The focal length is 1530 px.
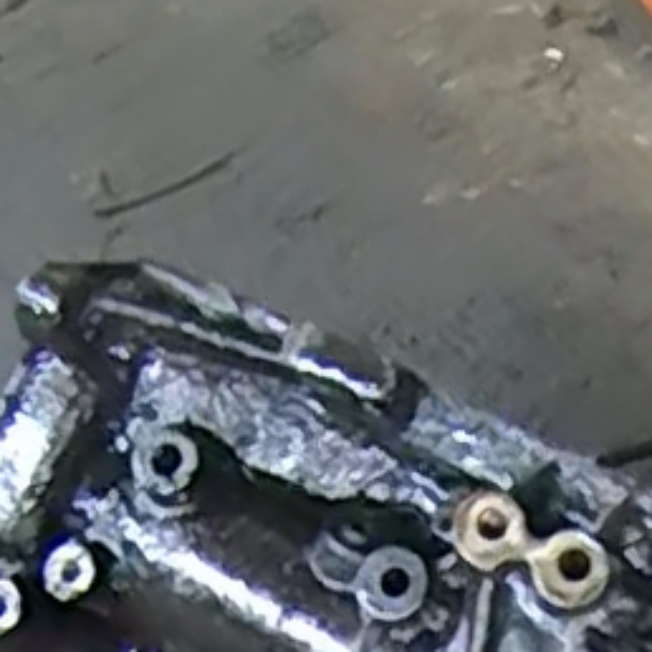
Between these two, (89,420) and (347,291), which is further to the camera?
(347,291)

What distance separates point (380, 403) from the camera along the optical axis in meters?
0.525

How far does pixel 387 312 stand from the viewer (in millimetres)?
1110

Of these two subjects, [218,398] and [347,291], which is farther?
[347,291]

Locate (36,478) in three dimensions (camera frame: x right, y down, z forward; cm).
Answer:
(-10.4, 5.5, 55.4)

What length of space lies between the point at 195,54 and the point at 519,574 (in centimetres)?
96.6

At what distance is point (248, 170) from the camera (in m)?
1.256

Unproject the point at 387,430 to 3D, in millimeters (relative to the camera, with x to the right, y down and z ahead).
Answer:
(22, 37, 538)

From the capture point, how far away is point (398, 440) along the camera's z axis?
21.28 inches

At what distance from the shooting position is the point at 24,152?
51.45 inches

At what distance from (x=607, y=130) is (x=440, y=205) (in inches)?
6.33

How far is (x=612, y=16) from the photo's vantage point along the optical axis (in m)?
1.326

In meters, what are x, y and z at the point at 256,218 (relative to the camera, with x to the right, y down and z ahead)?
(-0.054, -0.084, 1.193)

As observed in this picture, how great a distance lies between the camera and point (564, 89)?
1264mm

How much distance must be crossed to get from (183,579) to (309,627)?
5.2 cm

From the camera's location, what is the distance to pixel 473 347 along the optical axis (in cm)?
108.8

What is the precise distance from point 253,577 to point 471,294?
2.007 ft

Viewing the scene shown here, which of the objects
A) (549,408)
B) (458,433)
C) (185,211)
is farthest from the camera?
(185,211)

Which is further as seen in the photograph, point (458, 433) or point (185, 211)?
point (185, 211)

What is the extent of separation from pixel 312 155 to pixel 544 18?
0.835 feet

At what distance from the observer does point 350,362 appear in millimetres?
523

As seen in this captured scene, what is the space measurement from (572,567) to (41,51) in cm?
101.7

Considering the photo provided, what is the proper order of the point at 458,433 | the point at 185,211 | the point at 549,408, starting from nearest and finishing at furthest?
the point at 458,433, the point at 549,408, the point at 185,211
